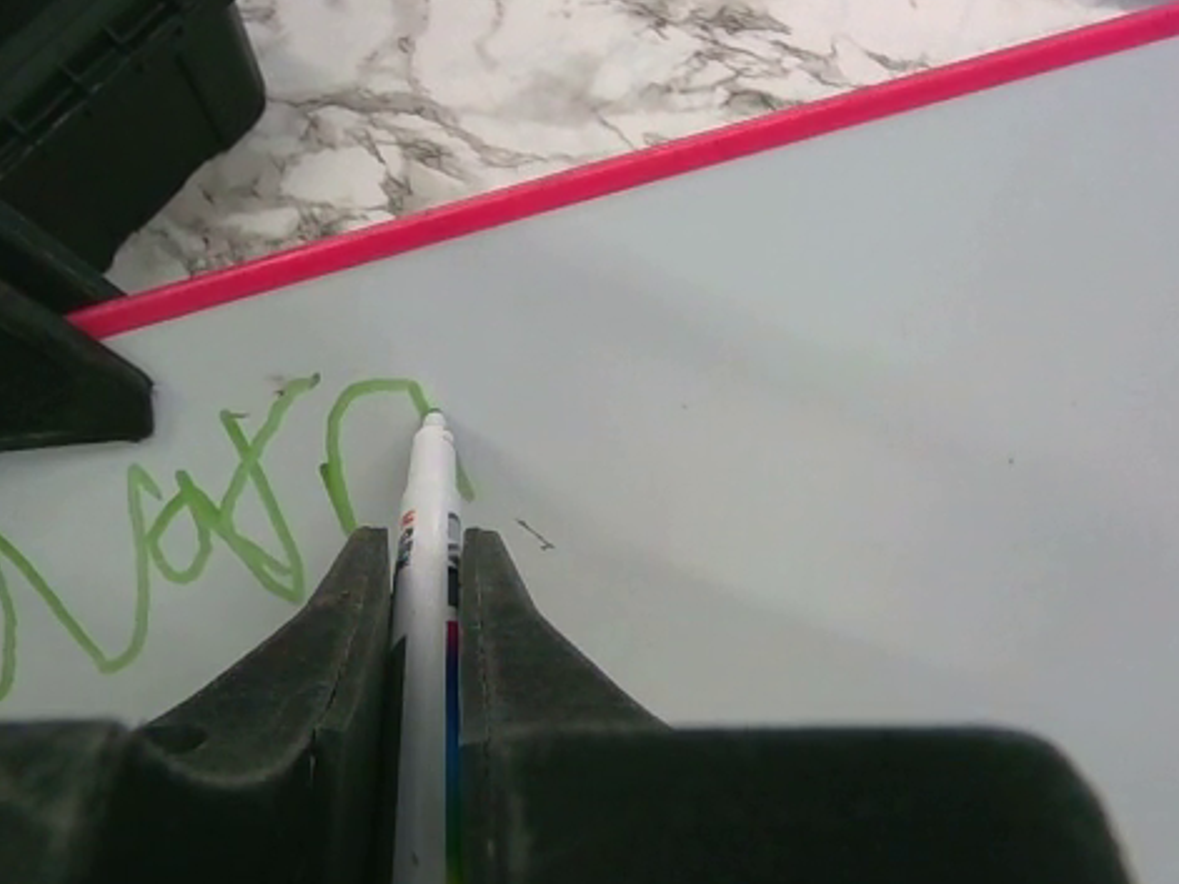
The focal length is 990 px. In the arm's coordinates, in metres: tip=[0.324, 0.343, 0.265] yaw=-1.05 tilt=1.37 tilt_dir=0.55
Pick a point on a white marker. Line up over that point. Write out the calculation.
White marker: pixel (431, 509)
Spot straight below the gripper: (434, 556)
Error right in the image: about 0.000 m
Error up in the image: about 0.007 m
Image right, in the arm's axes = (cos(yaw), sin(yaw)) = (cos(-1.05), sin(-1.05)) = (0.498, -0.867)
Image up, in the arm's axes = (-sin(yaw), cos(yaw)) = (0.867, 0.498)
Move = error right * image right + error up * image up = 0.000 * (0.498, -0.867) + 0.007 * (0.867, 0.498) = (0.006, 0.003) m
New position = tip + move = (0.324, 0.343) + (0.006, 0.003) = (0.330, 0.346) m
Length of the move = sqrt(0.006^2 + 0.003^2) = 0.007 m
Already lined up (within 0.02 m)? 0.007 < 0.02, so yes
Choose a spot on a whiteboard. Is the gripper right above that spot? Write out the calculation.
Whiteboard: pixel (872, 421)
Spot straight below the gripper: (434, 556)
Error right in the image: about 0.082 m
Error up in the image: about 0.042 m
Image right, in the arm's axes = (cos(yaw), sin(yaw)) = (cos(-1.05), sin(-1.05)) = (0.498, -0.867)
Image up, in the arm's axes = (-sin(yaw), cos(yaw)) = (0.867, 0.498)
Move = error right * image right + error up * image up = 0.082 * (0.498, -0.867) + 0.042 * (0.867, 0.498) = (0.077, -0.050) m
New position = tip + move = (0.324, 0.343) + (0.077, -0.050) = (0.401, 0.293) m
Length of the move = sqrt(0.077^2 + (-0.050)^2) = 0.092 m
Lined up (within 0.02 m)? 0.092 >= 0.02, so no
